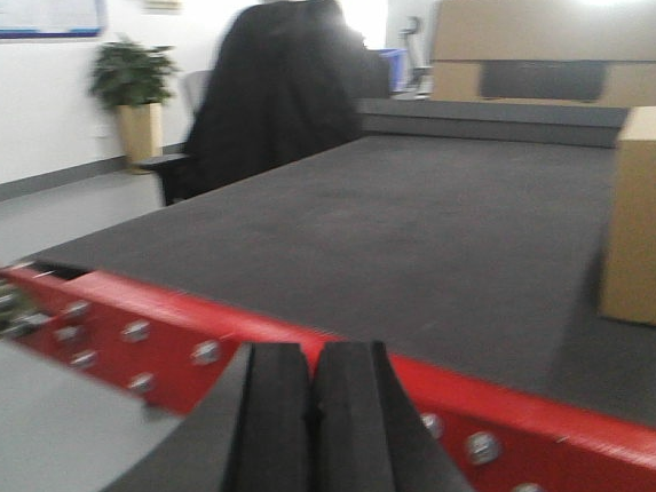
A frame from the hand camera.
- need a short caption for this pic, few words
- Gripper above a red-edged dark surface
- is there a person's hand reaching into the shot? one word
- No
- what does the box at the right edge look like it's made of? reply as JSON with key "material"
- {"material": "cardboard"}
- Who's farther from the camera here, the surface at (336, 393) or the surface at (109, 284)?
- The surface at (109, 284).
- If you measured straight from the package located at (643, 213) to the surface at (309, 349) with a ruler, what would you get?
- 277 mm.
- From the camera, how far is the package located at (643, 213)?
- 447 mm.
- I want to know how far the surface at (309, 349) is from the camera.
- 448 mm.
